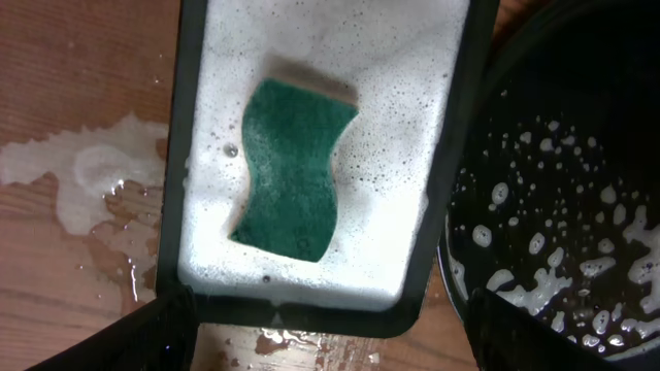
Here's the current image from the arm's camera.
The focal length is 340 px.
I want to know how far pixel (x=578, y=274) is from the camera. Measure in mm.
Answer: Maybe 299 millimeters.
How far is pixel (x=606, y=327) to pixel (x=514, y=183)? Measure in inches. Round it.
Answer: approx 7 inches
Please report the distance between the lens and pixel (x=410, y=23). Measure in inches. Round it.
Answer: The depth is 9 inches.
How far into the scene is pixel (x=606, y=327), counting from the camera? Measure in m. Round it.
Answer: Close to 0.32 meters.
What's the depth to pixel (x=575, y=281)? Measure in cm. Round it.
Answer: Around 30 centimeters.
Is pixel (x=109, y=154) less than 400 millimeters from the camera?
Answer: Yes.
